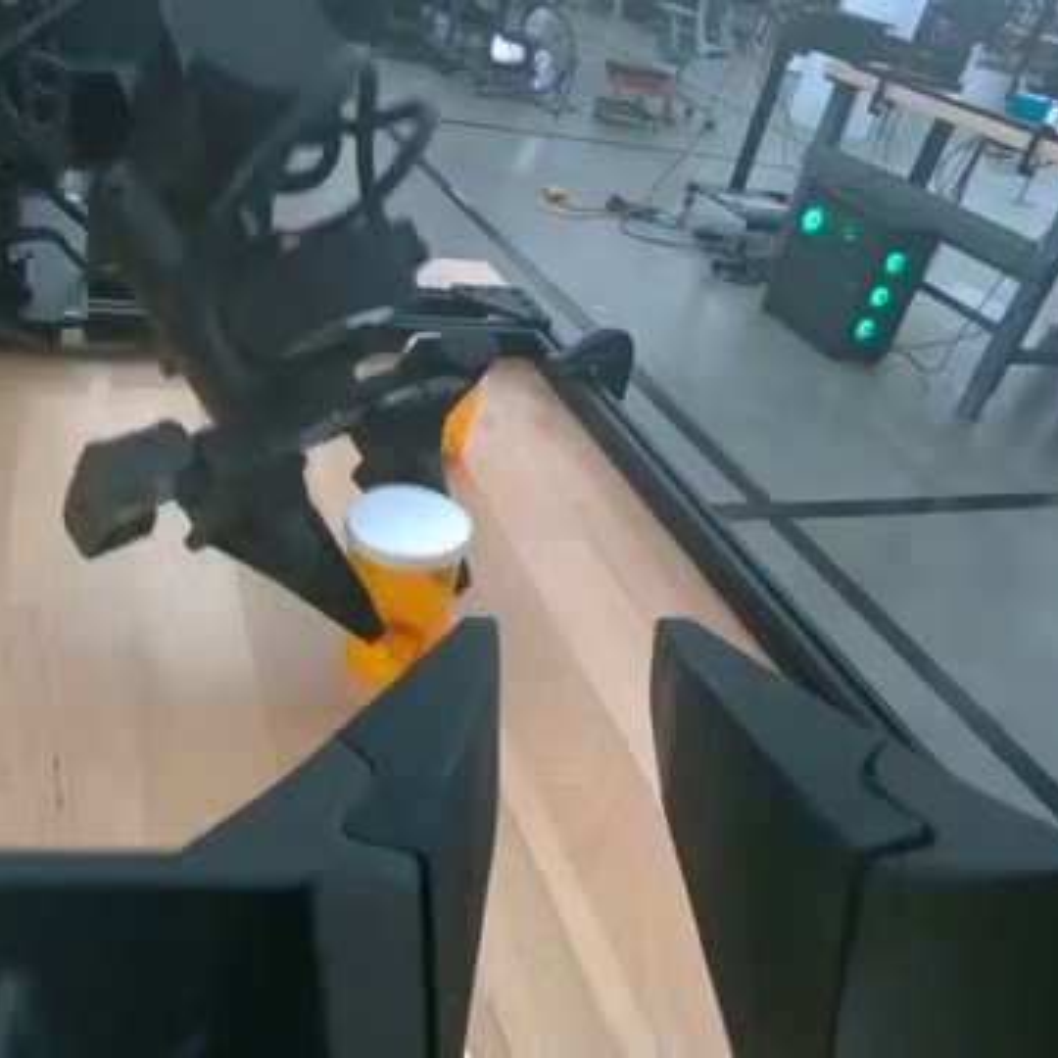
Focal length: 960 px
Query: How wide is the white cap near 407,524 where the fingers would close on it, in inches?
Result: Around 1.7 inches, I'd say.
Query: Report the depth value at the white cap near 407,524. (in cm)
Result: 34.3 centimetres or so.
